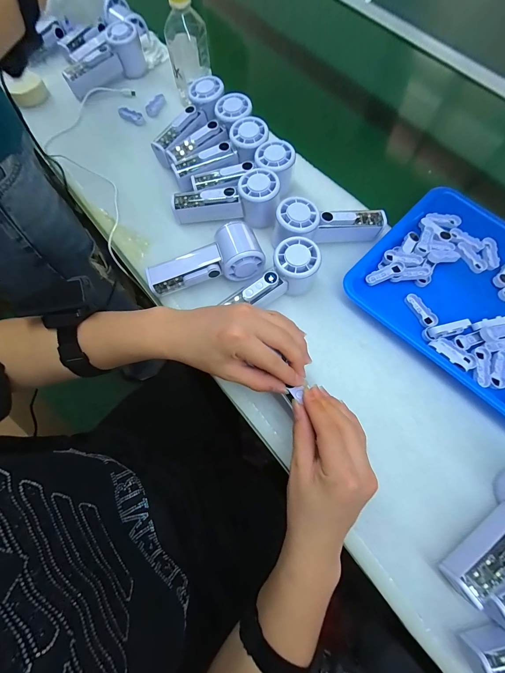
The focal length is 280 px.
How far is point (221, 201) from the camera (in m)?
0.386
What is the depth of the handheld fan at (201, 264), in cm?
38.3
